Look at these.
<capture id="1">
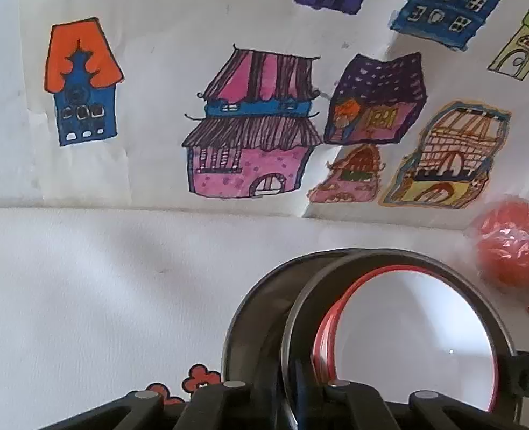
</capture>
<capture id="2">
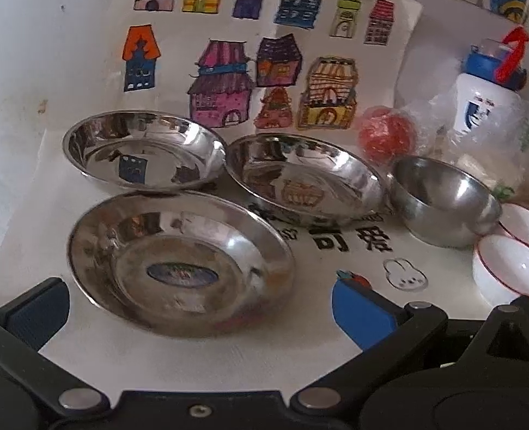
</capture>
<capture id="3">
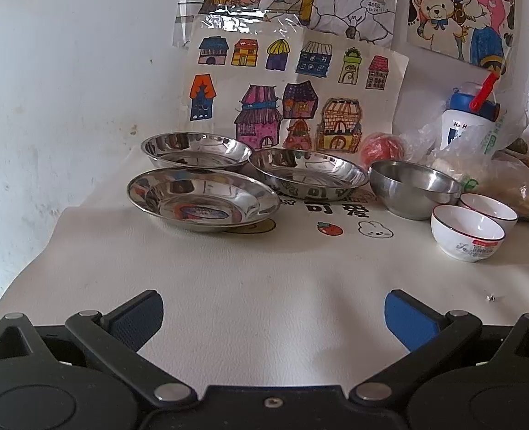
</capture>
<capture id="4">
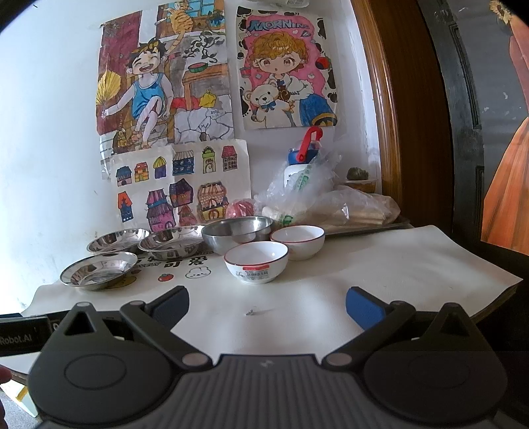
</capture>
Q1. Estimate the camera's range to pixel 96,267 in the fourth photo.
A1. 15.1 inches

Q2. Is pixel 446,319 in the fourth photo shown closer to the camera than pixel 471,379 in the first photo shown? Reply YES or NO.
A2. YES

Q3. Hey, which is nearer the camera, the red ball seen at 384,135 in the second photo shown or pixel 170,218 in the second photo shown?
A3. pixel 170,218 in the second photo shown

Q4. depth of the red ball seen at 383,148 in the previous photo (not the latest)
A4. 20.4 inches

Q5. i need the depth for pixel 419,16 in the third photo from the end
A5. 18.8 inches

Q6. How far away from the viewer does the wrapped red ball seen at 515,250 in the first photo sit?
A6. 9.7 inches

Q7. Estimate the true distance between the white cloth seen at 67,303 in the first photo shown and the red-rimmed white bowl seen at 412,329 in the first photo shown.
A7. 7.3 inches

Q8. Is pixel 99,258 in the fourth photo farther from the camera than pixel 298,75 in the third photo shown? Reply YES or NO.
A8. NO

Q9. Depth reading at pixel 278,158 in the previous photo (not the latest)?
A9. 19.9 inches

